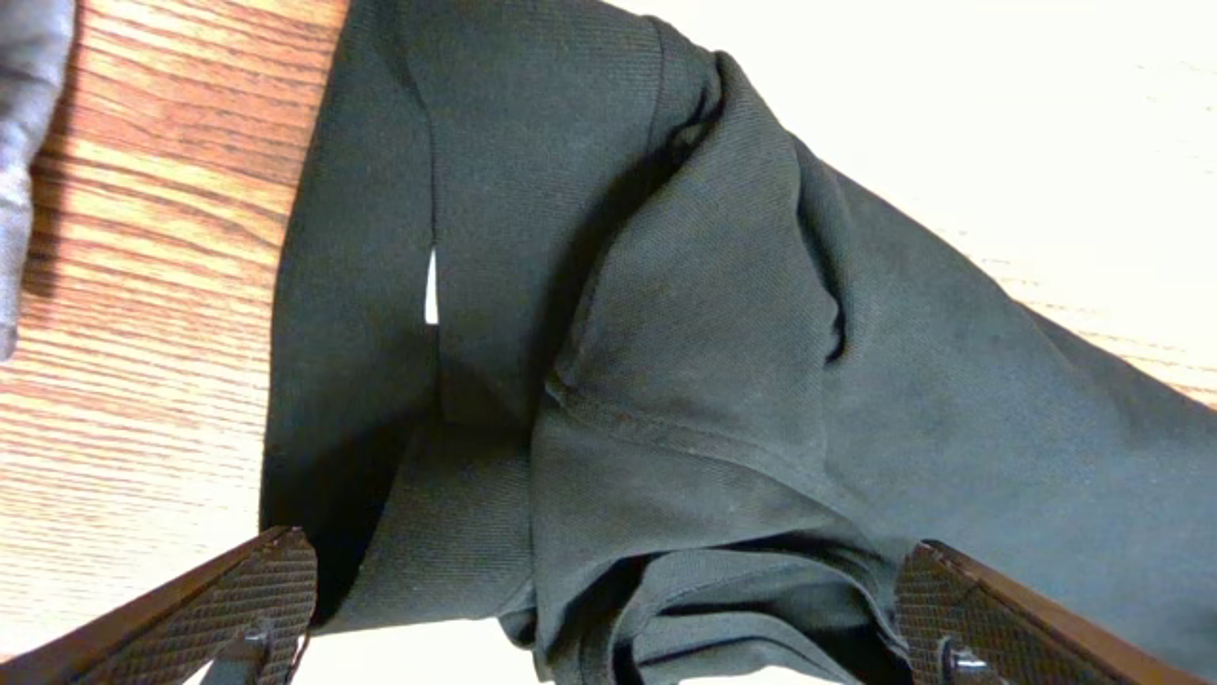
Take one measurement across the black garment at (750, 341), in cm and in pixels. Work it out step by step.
True size ≈ 25.2 cm
Edge pixels: (274, 341), (1081, 341)
Apparent size = 1081 - 274 = 807 px
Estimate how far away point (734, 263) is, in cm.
15.1
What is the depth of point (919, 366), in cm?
17.0
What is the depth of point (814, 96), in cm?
17.2
